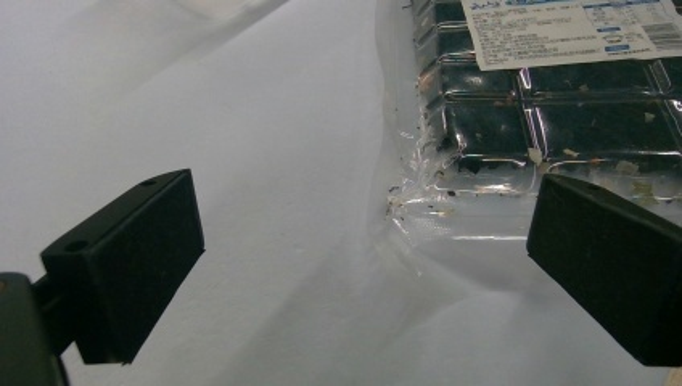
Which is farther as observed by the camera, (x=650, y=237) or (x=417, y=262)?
(x=417, y=262)

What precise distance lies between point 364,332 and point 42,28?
1.090ft

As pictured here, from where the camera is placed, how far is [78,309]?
59 mm

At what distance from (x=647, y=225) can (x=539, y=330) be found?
0.070 metres

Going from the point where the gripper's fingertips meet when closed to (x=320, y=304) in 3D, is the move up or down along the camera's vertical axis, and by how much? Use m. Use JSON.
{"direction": "down", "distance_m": 0.041}

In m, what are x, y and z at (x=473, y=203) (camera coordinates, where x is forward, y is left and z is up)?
(0.148, -0.056, -0.004)

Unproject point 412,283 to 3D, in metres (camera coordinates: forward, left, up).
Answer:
(0.133, -0.027, -0.035)

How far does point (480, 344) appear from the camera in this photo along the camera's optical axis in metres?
0.119

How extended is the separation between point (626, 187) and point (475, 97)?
0.224ft

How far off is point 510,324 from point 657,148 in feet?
0.290

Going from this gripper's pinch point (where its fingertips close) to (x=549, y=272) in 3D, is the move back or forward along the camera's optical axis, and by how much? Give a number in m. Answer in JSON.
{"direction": "back", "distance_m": 0.023}

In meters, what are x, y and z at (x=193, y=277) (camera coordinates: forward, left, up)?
(0.145, 0.062, -0.035)

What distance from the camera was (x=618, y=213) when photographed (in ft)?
0.227

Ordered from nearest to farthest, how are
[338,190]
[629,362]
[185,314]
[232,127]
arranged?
[629,362]
[185,314]
[338,190]
[232,127]

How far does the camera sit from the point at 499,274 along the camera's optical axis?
131 millimetres

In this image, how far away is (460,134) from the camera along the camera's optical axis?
145mm

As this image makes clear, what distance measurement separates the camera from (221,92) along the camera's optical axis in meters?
0.204

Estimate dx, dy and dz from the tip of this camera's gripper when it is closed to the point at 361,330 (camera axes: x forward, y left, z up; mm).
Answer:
(15, 3, -48)

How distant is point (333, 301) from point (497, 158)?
0.281 feet

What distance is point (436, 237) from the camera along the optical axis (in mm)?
142

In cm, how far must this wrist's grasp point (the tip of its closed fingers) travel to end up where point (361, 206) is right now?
4.2

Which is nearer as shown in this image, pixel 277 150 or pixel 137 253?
pixel 137 253

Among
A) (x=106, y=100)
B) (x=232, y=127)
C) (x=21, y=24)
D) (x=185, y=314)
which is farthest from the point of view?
(x=21, y=24)

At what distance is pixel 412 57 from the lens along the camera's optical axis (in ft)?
0.658

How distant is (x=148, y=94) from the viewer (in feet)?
0.695

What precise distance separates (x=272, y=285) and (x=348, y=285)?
3.0 centimetres
